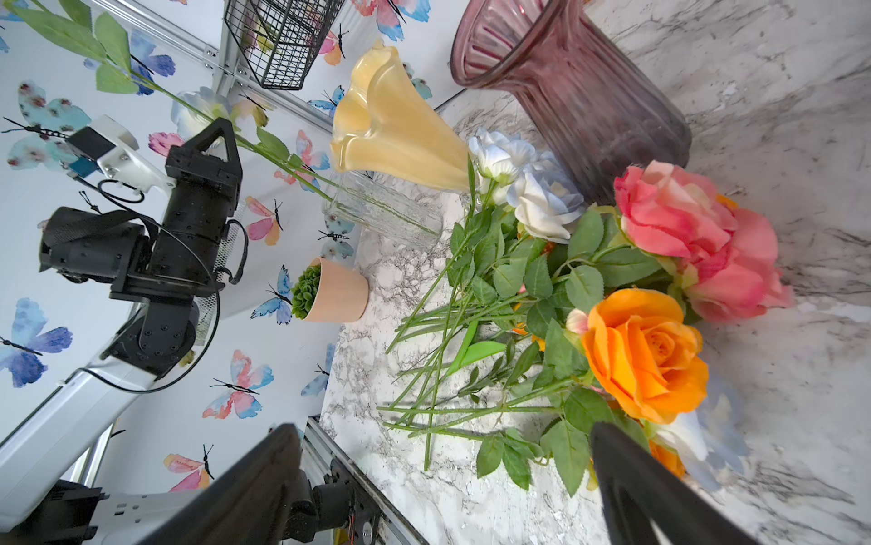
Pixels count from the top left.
Q: Seen from the wrist camera, if the pink rose located at (x=676, y=220) were carried over to a box held by the gripper, which way would the pink rose located at (x=676, y=220) move, left or right?
A: left
Q: If this photo were flipped upside down, would the orange rose located at (x=642, y=349) appear above the pink rose located at (x=676, y=220)?
A: yes
Q: If this photo were mirrored left to right, would the orange rose located at (x=642, y=349) end up on the right half?
A: no
